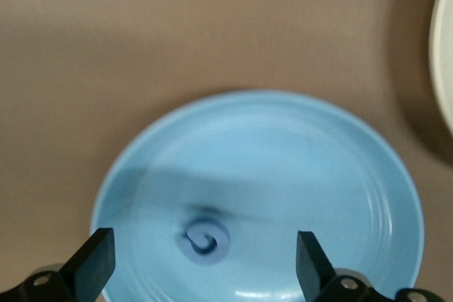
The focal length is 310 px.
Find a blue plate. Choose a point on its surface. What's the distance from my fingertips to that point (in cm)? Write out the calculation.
Where the fingertips would meet: pixel (206, 245), depth ≈ 16.4 cm
Blue plate: pixel (256, 167), depth ≈ 19.2 cm
Ahead = object depth - fingertip depth = 19.2 - 16.4 = 2.8 cm
Right of the fingertips ≈ 2.9 cm
Down from the fingertips ≈ -3.8 cm
Straight-line distance = sqrt(ahead^2 + right^2 + down^2) = sqrt(2.8^2 + 2.9^2 + (-3.8)^2) = 5.5 cm
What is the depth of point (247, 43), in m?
0.178
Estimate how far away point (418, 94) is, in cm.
18.4
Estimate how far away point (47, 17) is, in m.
0.175
